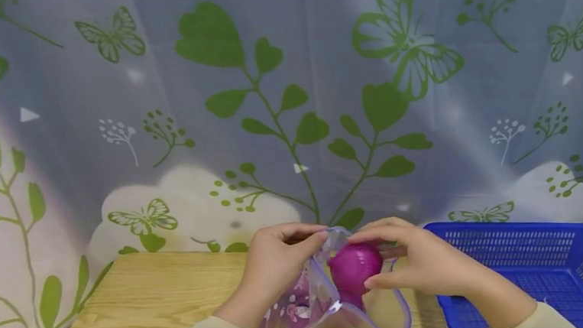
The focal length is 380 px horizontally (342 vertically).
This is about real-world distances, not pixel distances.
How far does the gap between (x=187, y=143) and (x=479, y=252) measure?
0.566 meters

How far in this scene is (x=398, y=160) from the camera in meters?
0.580

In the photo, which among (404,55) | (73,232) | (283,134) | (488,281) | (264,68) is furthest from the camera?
(73,232)

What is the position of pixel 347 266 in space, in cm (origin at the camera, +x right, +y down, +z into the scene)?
(6.3, 13.1, 42.9)

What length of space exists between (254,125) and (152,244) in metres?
0.373

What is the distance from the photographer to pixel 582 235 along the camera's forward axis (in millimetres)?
621

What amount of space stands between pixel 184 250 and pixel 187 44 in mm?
442

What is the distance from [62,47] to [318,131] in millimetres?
343

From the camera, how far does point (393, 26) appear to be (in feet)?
1.551

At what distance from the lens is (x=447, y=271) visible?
1.185 feet

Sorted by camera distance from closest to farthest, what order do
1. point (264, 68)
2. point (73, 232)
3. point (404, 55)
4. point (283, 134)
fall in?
point (404, 55), point (264, 68), point (283, 134), point (73, 232)

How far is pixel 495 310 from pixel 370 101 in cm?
32.4

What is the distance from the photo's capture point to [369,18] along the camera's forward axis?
1.521 ft

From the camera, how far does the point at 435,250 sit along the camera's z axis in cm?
37.4

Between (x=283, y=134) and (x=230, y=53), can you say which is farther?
(x=283, y=134)

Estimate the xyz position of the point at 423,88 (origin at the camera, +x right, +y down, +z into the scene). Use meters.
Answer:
(0.175, -0.112, 0.504)

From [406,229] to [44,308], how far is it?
0.542 m

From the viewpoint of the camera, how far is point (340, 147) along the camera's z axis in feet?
1.935

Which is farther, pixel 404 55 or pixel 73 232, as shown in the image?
pixel 73 232

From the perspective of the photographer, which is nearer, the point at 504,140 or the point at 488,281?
the point at 488,281

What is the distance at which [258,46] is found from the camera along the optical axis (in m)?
0.519

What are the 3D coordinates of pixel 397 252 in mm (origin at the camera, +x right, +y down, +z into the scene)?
(125, 116, 435)

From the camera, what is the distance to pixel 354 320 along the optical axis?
0.452m
